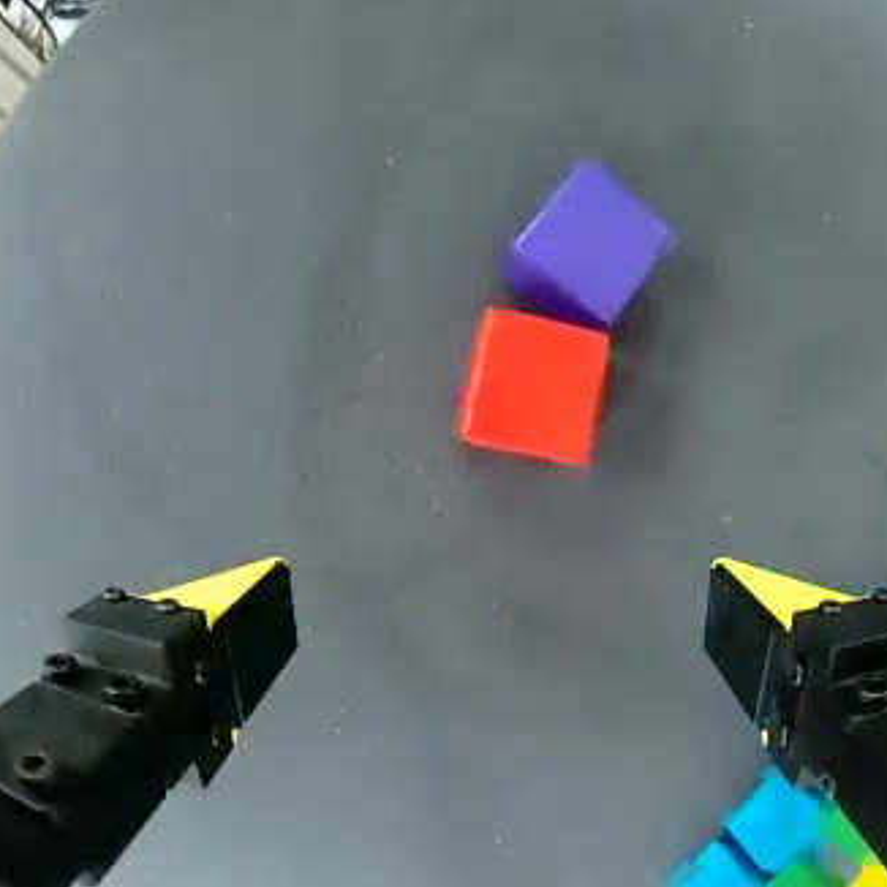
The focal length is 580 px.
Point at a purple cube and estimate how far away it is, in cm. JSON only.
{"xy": [589, 238], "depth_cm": 13.0}
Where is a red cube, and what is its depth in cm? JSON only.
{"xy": [531, 382], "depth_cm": 12.7}
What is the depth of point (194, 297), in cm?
14.6
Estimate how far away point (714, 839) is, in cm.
14.8
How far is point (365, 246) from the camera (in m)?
0.153
